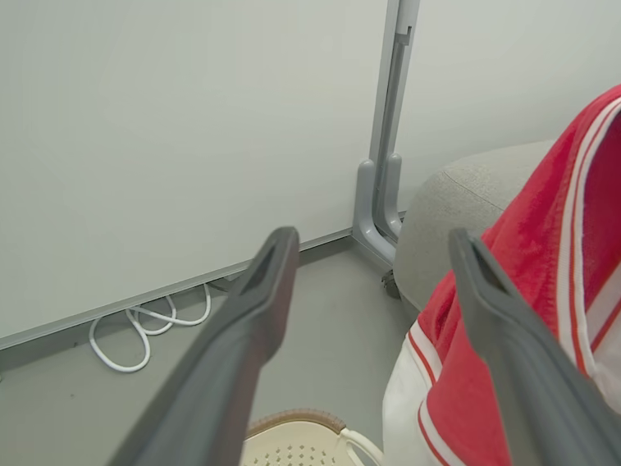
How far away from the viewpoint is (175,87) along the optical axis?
57.9 centimetres

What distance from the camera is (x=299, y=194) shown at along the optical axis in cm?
78.4

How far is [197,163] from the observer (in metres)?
0.65

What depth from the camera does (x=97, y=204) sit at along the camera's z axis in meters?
0.61

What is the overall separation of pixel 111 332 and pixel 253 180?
14.04 inches

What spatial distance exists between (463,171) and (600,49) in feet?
3.03

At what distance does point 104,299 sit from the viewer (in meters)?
0.69

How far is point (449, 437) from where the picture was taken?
0.20m

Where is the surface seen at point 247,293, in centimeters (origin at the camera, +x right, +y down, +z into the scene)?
(-1.3, 1.3, 9.0)

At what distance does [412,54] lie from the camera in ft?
2.44

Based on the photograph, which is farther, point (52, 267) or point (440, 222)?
point (52, 267)

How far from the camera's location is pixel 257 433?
1.445 ft

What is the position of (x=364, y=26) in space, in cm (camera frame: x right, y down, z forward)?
(9.0, -35.5, 66.4)

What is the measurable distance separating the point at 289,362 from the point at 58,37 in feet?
1.81

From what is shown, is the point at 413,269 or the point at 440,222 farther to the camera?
the point at 413,269

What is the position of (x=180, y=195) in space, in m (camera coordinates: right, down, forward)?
(-0.200, -0.059, 0.666)

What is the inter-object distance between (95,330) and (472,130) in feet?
2.94

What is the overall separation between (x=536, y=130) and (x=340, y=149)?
70.5cm

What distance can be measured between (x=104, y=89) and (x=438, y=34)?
1.920 feet

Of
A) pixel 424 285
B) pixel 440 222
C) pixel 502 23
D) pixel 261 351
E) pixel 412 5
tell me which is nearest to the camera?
pixel 261 351

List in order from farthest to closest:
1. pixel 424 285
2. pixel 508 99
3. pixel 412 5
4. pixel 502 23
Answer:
pixel 508 99, pixel 502 23, pixel 412 5, pixel 424 285

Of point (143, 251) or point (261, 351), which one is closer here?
point (261, 351)

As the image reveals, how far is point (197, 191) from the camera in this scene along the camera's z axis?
0.68 metres
